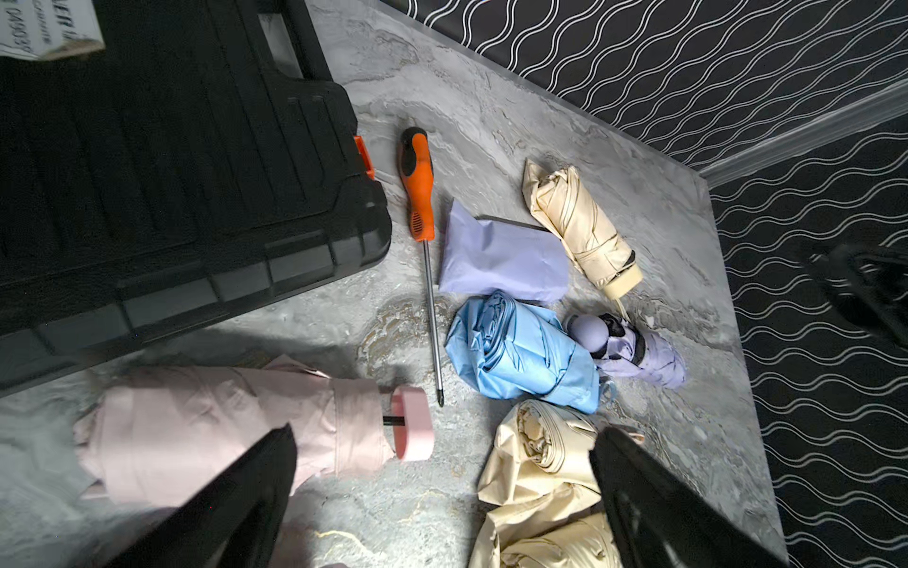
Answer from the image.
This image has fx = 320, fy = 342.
Input: How far must the fingertips go to be at the flat lilac sleeve @ (501, 261)?
Output: ~25.9 cm
Input: Estimate the straight-line distance from the gripper tips to the pink umbrella @ (236, 427).
Output: ~14.4 cm
